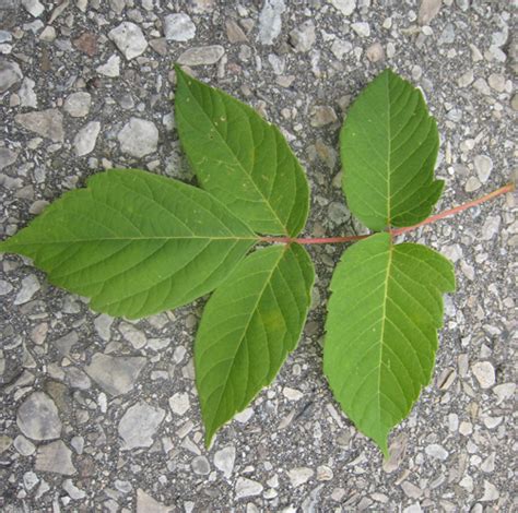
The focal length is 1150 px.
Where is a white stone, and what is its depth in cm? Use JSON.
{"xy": [115, 372], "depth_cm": 37.0}
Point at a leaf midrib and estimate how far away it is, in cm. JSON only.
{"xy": [118, 238], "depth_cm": 35.4}
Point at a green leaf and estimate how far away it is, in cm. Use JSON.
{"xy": [383, 330], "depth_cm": 37.1}
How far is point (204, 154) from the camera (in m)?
0.363
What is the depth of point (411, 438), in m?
0.401
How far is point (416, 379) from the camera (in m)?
0.371
